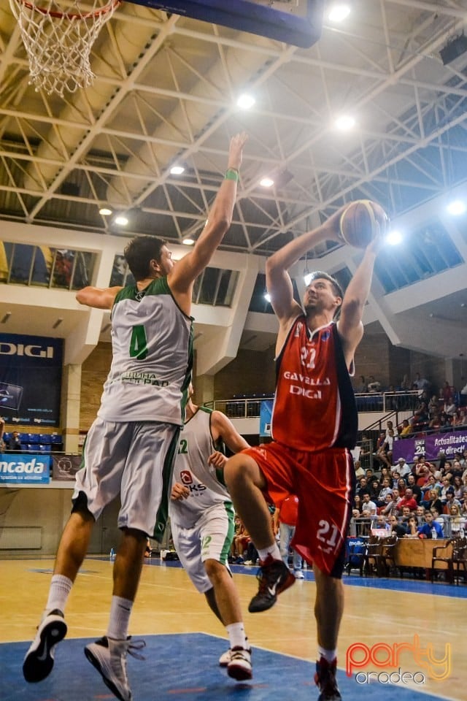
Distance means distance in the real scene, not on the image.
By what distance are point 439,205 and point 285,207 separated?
6.50 meters

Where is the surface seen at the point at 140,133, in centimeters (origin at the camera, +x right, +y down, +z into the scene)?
(-279, -651, 2277)

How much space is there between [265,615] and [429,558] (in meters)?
7.49

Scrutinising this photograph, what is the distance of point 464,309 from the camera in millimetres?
26641

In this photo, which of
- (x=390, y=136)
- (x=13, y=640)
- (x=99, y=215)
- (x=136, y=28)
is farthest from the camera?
(x=99, y=215)

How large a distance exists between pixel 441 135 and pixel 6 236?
1416 cm

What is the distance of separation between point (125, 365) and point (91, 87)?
50.6 ft

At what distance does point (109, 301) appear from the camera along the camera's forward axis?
468 centimetres

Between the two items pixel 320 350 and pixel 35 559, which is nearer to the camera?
pixel 320 350

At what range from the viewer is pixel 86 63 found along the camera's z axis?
10.7 metres

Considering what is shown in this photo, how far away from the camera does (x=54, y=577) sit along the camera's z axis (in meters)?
3.82

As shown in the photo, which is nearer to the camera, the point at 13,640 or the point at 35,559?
the point at 13,640

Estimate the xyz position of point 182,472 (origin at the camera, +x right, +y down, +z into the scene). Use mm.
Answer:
(-392, 940, 5867)

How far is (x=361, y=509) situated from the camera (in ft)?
64.2

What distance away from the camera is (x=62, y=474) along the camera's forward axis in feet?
88.7

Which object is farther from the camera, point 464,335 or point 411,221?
point 464,335

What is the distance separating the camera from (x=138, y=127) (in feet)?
73.9

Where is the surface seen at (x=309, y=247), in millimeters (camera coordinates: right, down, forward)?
(448, -612, 4496)

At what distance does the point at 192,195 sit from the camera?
26.9 meters

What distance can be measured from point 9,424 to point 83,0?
57.0ft

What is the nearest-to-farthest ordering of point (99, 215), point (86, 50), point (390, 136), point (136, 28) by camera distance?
point (86, 50) → point (136, 28) → point (390, 136) → point (99, 215)

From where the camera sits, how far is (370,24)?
635 inches

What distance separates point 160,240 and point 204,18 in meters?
1.66
